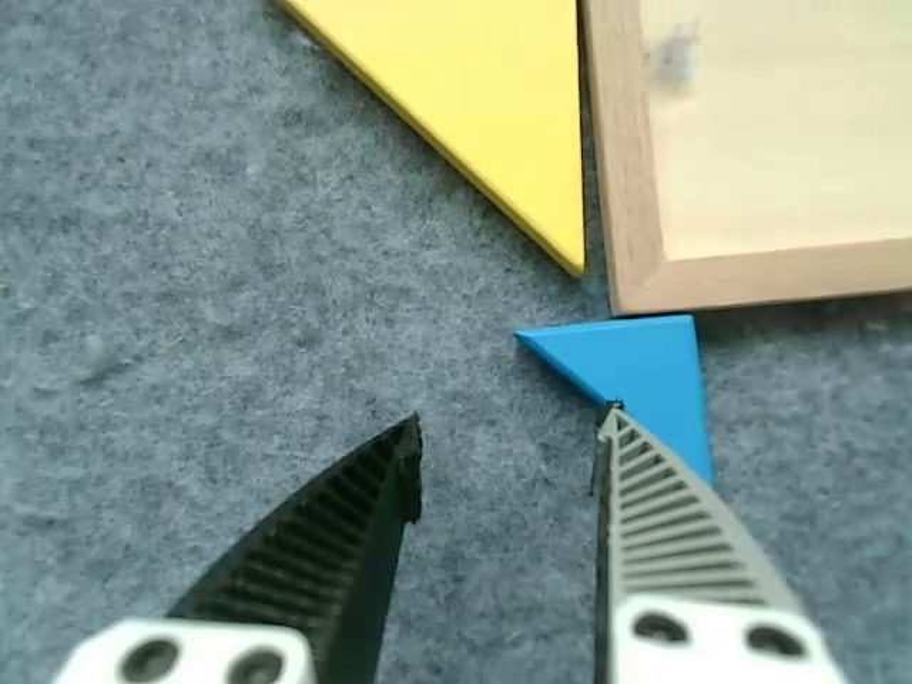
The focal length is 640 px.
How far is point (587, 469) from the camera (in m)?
0.129
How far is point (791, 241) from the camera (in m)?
0.127
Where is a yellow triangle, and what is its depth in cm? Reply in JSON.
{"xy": [476, 71], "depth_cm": 12.6}
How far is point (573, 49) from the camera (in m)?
0.125
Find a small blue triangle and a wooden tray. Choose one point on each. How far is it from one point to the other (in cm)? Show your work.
Small blue triangle: at (641, 362), depth ≈ 12.0 cm
Wooden tray: at (751, 121), depth ≈ 12.9 cm
Gap across the image ≈ 5.3 cm
Depth gap = 12.9 - 12.0 = 0.9 cm
Distance = √(gap across the image² + depth gap²) = √(5.3² + 0.9²) = 5.4 cm
